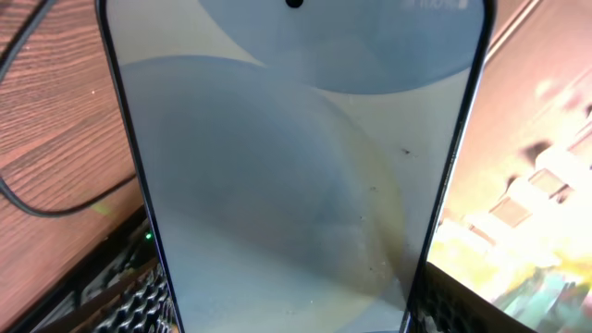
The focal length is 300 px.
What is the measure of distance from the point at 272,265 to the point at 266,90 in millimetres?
50

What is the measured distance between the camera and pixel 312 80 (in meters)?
0.06

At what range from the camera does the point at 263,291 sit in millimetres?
92

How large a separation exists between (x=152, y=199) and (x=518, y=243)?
1125mm

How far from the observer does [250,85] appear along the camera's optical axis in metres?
0.07

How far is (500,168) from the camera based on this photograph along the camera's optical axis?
809 mm

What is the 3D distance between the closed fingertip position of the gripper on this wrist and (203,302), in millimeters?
30

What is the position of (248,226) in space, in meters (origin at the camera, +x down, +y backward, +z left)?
(0.016, -0.082, 0.013)

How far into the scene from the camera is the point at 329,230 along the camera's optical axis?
0.08 metres

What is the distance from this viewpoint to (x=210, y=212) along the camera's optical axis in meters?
0.08

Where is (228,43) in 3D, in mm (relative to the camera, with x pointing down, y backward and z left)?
(-25, -61, 14)

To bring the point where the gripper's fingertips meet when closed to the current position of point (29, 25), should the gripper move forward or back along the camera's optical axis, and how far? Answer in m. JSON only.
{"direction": "forward", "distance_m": 0.061}

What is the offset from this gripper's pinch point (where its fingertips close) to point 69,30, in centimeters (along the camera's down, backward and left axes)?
(-11.6, -8.4, 13.6)

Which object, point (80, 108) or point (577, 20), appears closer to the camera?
point (80, 108)

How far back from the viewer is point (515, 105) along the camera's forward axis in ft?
2.37

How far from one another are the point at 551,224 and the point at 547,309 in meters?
0.38

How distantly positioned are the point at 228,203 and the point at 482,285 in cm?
122.9

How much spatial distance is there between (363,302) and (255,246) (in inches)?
1.52

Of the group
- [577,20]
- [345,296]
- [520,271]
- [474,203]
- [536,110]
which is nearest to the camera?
[345,296]

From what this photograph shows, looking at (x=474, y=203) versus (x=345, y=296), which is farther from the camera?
(x=474, y=203)

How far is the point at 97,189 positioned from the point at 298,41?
1.029 feet

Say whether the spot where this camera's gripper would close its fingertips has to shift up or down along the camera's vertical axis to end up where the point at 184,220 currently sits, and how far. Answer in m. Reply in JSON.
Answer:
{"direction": "up", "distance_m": 0.019}

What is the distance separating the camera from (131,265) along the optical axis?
1.261 feet

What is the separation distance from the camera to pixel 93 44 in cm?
20.2

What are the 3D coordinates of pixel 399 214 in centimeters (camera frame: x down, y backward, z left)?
(1.2, -7.7, -2.6)

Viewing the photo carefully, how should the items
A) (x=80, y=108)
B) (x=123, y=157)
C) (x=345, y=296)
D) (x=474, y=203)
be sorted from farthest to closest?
(x=474, y=203)
(x=123, y=157)
(x=80, y=108)
(x=345, y=296)

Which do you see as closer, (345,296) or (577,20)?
(345,296)
